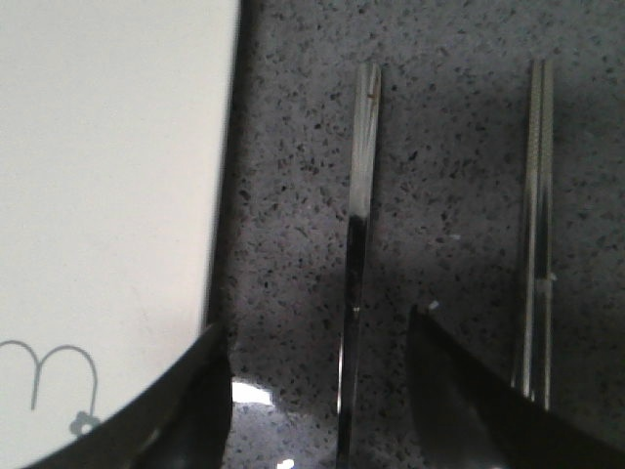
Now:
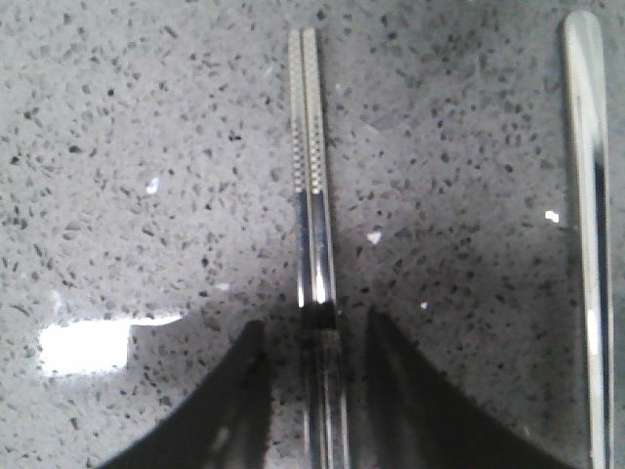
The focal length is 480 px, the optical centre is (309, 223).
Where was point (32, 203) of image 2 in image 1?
[327, 156]
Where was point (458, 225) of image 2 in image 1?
out of view
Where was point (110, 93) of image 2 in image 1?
[395, 86]
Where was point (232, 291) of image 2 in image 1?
[464, 239]
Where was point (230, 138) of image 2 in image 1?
[478, 126]
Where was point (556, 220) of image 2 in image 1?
out of view
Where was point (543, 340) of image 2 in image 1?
out of view
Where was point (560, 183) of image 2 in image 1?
out of view
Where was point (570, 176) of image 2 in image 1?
out of view
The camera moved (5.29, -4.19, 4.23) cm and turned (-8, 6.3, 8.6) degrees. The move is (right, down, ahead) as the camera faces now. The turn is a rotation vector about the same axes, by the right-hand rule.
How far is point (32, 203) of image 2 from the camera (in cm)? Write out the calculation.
In image 1: (327, 156)
Lens distortion: small
With the camera's turn undone = (327, 156) rotated by (8, -6.3, -8.6) degrees = (258, 88)
Parallax in x = 258 − 32 = 226 px
Pixels from centre = 258 − 309 = -51 px
Depth = (focal length × move right − pixels from centre × move ahead) ÷ parallax = (480 × 5.29 − (-51) × 4.23) ÷ 226 = (2539.2 − (-215.73)) ÷ 226 = 2754.93 ÷ 226 = 12.2 cm
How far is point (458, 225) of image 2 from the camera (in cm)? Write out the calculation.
In image 1: out of view, so can't triangulate
Estimated depth ≈ 12.4 cm
